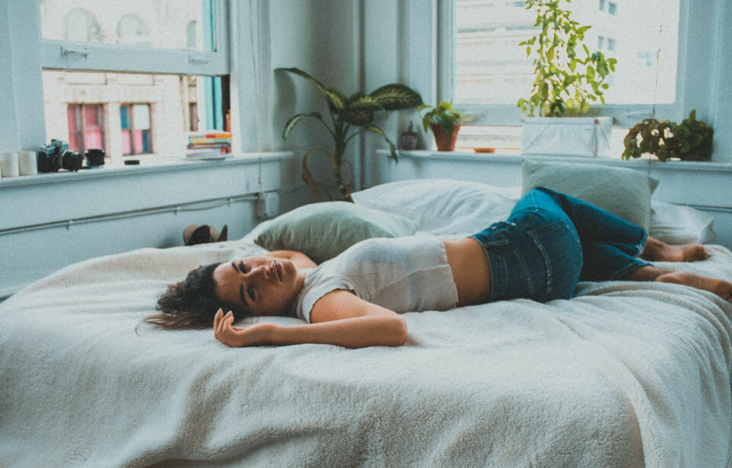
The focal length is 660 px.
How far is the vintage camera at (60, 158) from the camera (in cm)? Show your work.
Endpoints: (36, 157), (83, 157)
Actual size ≈ 18.2 cm
Size in pixels = 83 - 36 = 47 px
Distance = focal length * actual size / size in pixels = 660 * 18.2 / 47 = 255.6 cm
